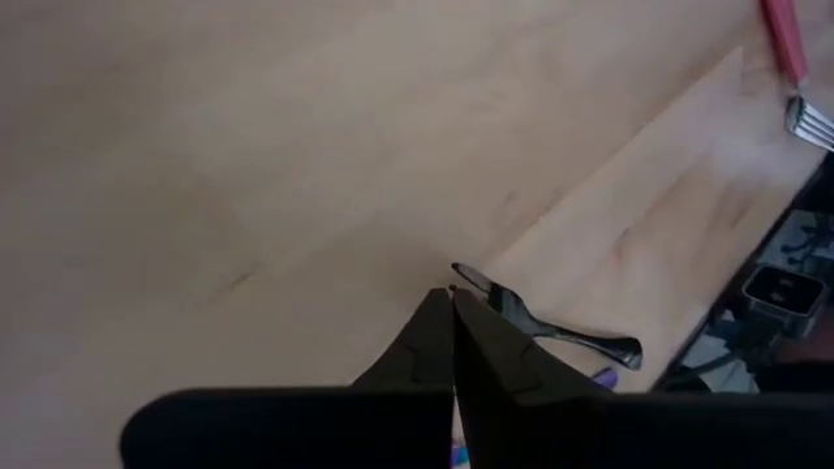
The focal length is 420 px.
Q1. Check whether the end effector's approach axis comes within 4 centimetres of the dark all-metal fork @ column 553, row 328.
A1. No

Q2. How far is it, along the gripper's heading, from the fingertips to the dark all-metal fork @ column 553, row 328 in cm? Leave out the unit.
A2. 8.2

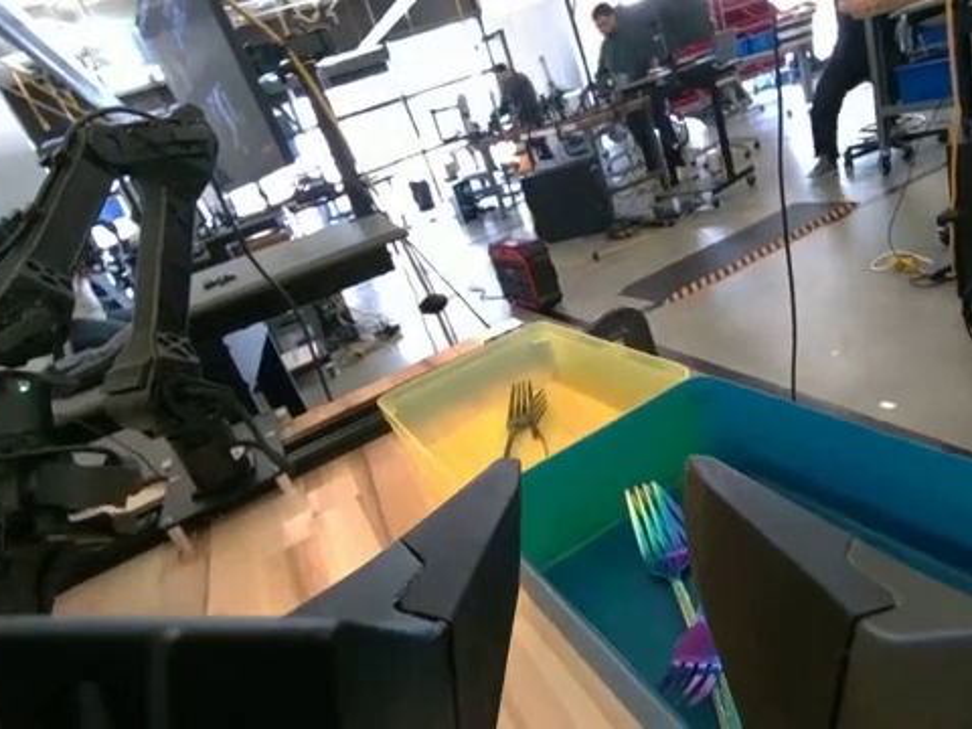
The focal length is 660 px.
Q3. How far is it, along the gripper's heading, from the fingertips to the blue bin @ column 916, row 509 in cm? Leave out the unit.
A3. 19.2

